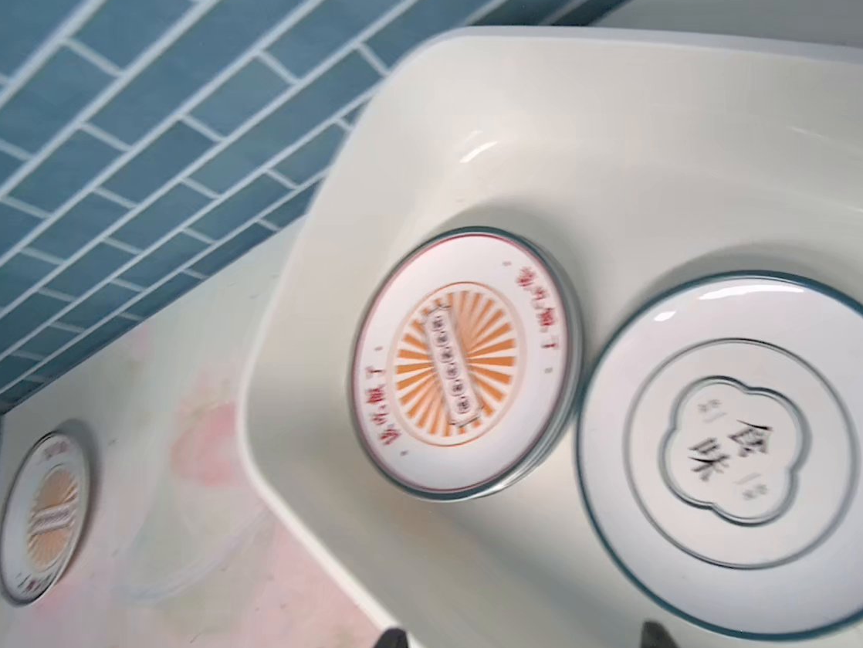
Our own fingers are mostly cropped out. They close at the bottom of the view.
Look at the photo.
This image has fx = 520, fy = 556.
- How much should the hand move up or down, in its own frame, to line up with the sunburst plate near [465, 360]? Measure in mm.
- The up/down offset of the sunburst plate near [465, 360] from the tool axis, in the end effector's frame, is 85 mm down.
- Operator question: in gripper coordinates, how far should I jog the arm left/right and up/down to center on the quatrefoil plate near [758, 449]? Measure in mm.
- Move the gripper 138 mm to the right and 90 mm down.
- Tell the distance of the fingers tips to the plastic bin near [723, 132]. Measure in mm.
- Roughly 304 mm.
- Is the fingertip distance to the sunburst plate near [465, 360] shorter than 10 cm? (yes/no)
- no
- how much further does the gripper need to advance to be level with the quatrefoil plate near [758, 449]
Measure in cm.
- Estimated 17.5 cm.
